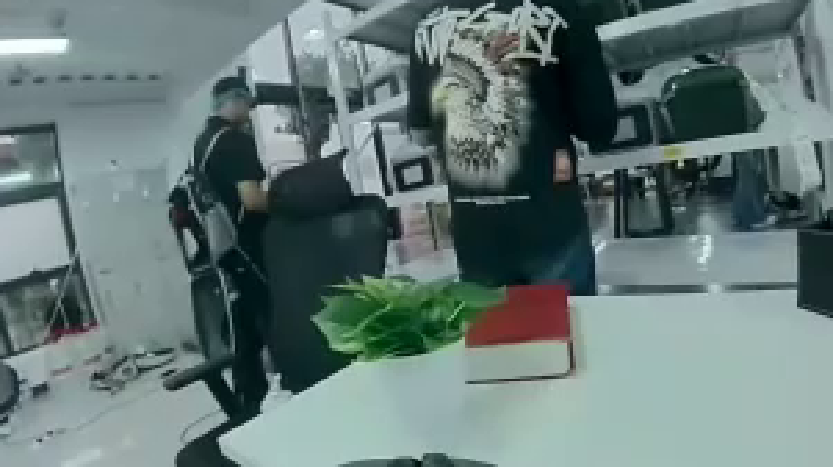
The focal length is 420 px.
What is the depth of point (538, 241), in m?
0.94
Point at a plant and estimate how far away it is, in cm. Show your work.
Position in the image: (374, 316)
Edge pixels: (316, 316), (466, 324)
Span in pixels = √((466 - 316)² + (324 - 316)²) = 150 px
True span ≈ 16.2 cm
Distance from the camera = focal length × true span / span in pixels = 420 × 16.2 / 150 = 45.4 cm
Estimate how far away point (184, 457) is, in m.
0.95
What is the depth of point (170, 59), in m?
3.55
